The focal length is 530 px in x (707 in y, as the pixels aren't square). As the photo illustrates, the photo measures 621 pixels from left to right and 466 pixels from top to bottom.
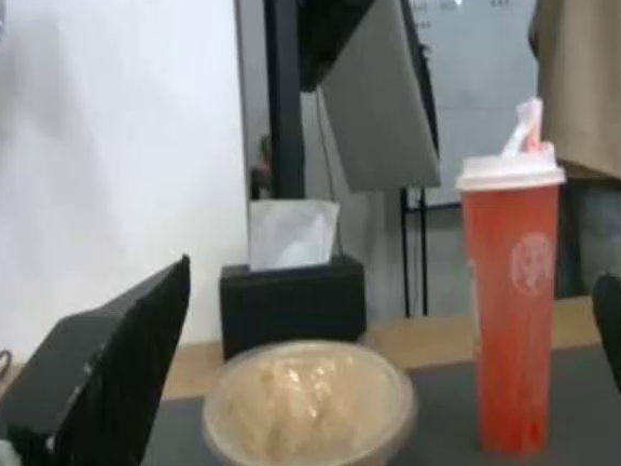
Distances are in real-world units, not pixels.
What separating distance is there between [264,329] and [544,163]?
1.329ft

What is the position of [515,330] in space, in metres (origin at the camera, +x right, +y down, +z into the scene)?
(0.164, 0.058, 0.401)

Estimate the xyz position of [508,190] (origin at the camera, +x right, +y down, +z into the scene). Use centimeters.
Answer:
(15.0, -2.4, 38.9)

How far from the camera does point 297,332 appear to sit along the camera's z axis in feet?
2.286

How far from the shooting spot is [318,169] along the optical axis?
2742 millimetres

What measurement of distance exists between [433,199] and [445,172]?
0.410 ft

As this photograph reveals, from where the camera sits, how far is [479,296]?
0.417 metres

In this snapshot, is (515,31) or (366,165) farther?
(515,31)

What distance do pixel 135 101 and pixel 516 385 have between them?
0.646 meters

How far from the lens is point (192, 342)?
2.723 ft

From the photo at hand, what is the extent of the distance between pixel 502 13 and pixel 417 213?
89.7 centimetres

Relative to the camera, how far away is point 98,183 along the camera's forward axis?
2.696 ft

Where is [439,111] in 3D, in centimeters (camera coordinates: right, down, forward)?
(67.6, -47.2, 272.9)

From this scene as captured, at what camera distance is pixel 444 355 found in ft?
2.178

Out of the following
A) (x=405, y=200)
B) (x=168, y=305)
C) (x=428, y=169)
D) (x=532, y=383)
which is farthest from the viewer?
(x=405, y=200)

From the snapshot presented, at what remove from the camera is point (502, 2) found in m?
2.723

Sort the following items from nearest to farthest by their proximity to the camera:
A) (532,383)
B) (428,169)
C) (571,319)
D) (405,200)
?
(532,383), (571,319), (428,169), (405,200)

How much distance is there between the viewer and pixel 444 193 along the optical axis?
2.744 meters

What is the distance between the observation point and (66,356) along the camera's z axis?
9.2 centimetres

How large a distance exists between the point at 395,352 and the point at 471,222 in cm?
30.7

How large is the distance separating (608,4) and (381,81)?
818 millimetres

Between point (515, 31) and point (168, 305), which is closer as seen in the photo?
point (168, 305)

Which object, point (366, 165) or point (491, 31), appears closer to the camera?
point (366, 165)
